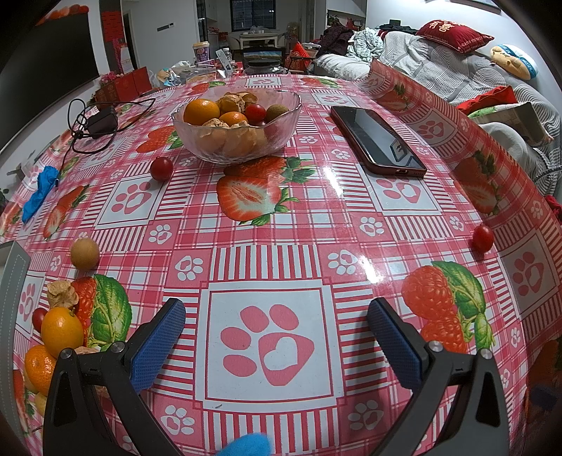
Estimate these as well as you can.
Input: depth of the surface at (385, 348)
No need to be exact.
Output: approx. 8 cm
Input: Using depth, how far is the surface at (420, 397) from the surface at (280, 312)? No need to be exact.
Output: approx. 8 cm
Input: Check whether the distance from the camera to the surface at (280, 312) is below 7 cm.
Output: no
